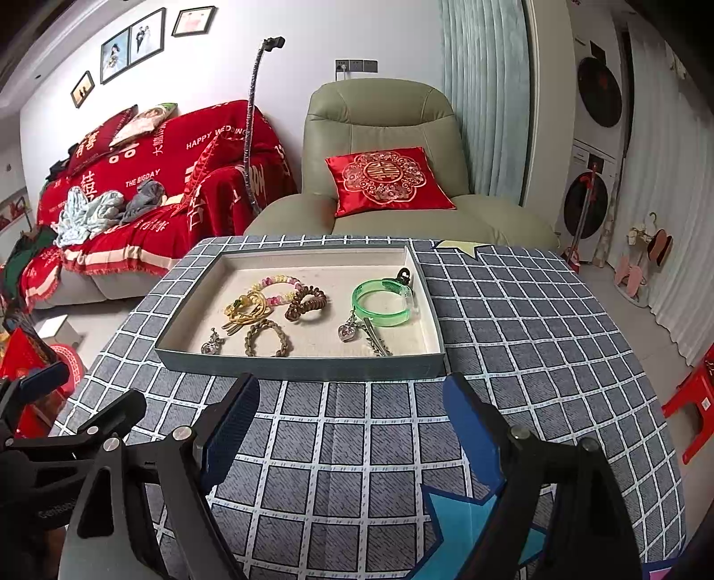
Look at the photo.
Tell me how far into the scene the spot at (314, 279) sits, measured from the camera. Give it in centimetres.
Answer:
About 37.8 cm.
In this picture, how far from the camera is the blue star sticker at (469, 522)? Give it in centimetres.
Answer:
About 13.6 cm.
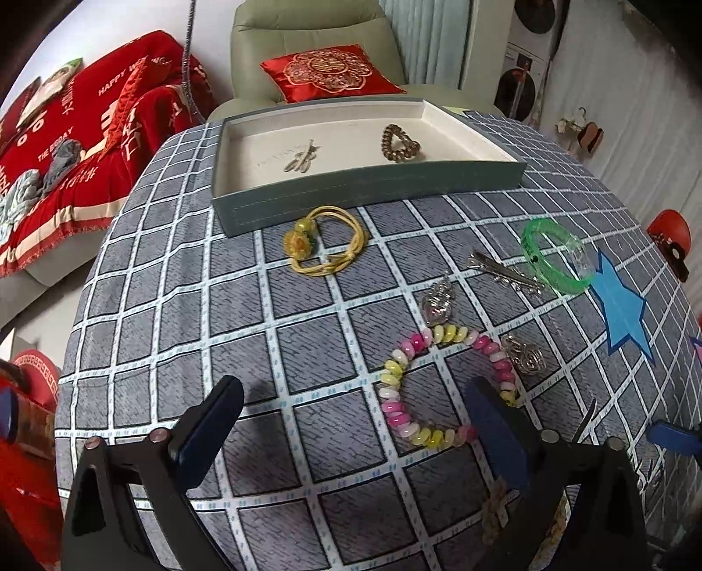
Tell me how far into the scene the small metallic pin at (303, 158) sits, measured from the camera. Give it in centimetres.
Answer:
About 23.1 cm.
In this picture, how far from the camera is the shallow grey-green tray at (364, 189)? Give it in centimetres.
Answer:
About 18.5 cm.
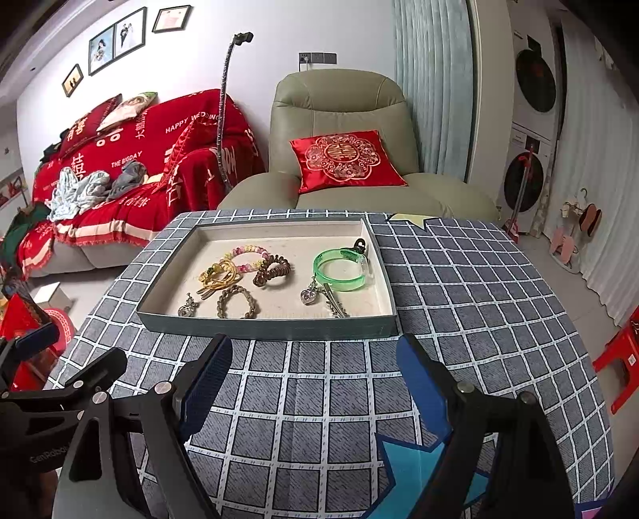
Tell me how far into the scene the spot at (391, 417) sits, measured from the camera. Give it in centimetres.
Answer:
About 17.6 cm.
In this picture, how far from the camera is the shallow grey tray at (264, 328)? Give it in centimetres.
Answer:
About 23.4 cm.
